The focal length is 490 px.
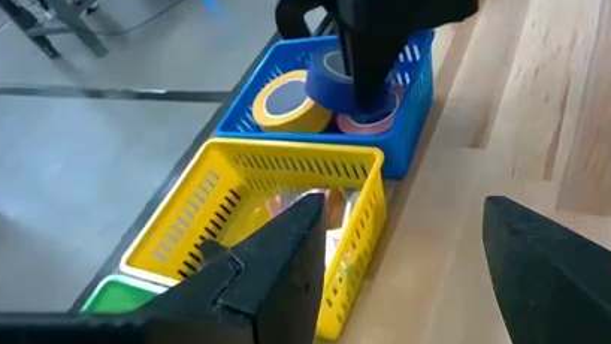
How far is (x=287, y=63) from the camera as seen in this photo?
1.408ft

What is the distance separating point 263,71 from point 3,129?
301.0 centimetres

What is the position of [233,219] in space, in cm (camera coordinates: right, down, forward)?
(-5.4, 3.6, 39.0)

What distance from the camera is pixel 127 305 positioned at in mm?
329

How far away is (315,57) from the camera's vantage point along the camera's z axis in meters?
0.361

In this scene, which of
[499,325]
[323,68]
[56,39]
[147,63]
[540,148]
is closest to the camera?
[499,325]

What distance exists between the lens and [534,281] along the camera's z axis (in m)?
0.078

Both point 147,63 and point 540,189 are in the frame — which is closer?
point 540,189

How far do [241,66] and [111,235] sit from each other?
91.0 cm

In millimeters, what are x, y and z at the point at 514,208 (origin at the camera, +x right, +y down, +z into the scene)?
(41, 7, 92)

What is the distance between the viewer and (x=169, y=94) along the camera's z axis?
2387 mm

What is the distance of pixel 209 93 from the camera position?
2.221 metres

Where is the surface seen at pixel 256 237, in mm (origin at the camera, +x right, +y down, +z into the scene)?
(-8, 11, 85)

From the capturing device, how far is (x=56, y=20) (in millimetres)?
3158

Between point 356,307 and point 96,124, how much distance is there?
246.6 centimetres

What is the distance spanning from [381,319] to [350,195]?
85 millimetres

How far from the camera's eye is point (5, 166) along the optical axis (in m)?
2.608

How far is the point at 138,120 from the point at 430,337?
2.274m

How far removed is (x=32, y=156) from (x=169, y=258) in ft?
8.351

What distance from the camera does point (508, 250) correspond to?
88mm

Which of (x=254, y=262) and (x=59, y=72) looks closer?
(x=254, y=262)

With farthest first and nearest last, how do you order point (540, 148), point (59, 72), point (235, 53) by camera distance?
1. point (59, 72)
2. point (235, 53)
3. point (540, 148)

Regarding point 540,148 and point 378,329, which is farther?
point 540,148
